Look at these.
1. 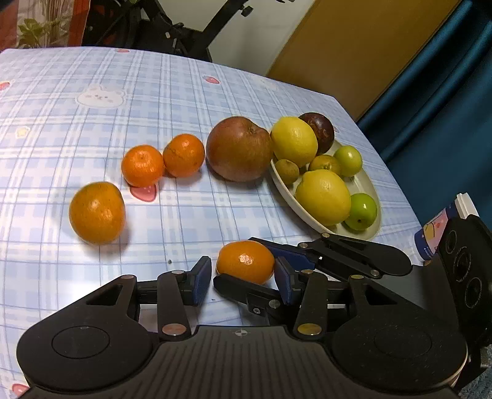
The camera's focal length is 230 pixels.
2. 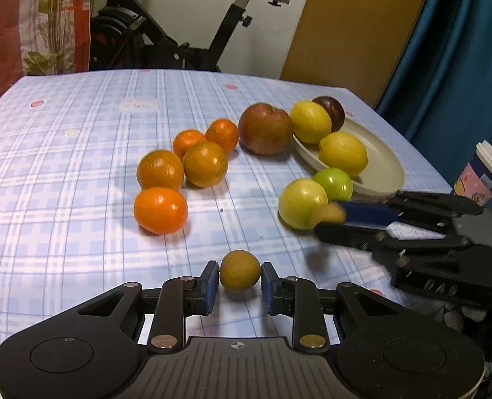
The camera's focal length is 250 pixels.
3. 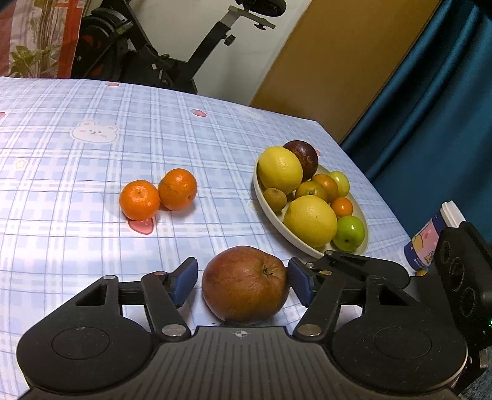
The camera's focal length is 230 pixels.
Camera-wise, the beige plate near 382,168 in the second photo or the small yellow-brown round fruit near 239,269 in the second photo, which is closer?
the small yellow-brown round fruit
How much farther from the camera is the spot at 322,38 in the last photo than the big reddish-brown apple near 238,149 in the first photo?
10.6 inches
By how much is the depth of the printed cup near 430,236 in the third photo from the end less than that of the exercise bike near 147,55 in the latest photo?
13.4 inches
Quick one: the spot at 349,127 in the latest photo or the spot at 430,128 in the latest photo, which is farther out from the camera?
the spot at 349,127 in the latest photo
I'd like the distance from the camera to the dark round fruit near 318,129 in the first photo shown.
10.6 inches
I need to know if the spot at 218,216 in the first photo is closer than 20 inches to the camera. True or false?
true
